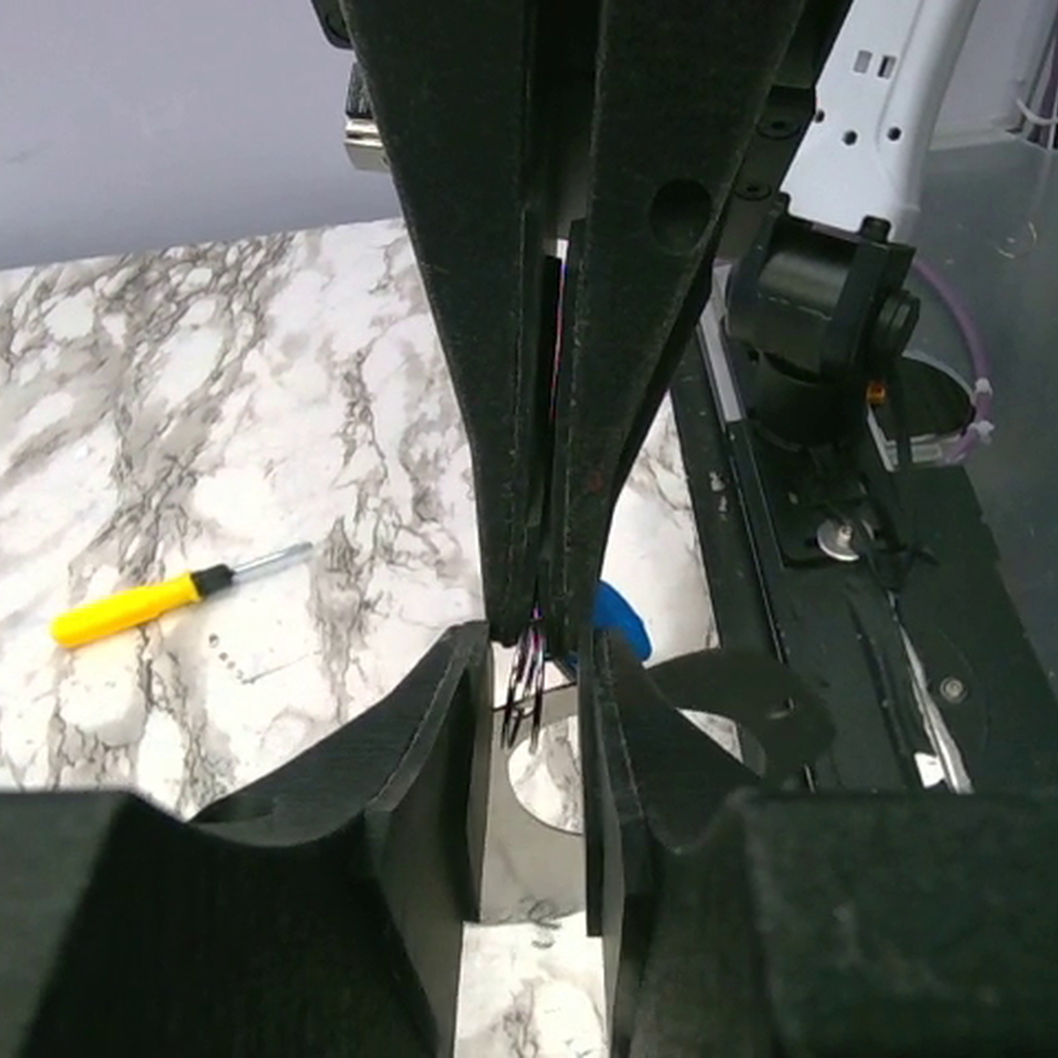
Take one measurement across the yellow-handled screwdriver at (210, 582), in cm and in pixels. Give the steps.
Physical size ≈ 14.7 cm
Edge pixels: (51, 636), (312, 548)
Size in the image = sqrt((312 - 51)^2 + (636 - 548)^2) = 275 px
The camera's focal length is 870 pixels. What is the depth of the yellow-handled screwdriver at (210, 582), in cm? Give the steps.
Distance = focal length * physical size / size in the image = 870 * 14.7 / 275 = 46.5 cm
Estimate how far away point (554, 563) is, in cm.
14.1
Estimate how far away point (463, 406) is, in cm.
12.5
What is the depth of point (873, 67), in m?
0.366
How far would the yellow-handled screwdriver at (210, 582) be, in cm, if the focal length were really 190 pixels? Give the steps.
Distance = focal length * physical size / size in the image = 190 * 14.7 / 275 = 10.2 cm
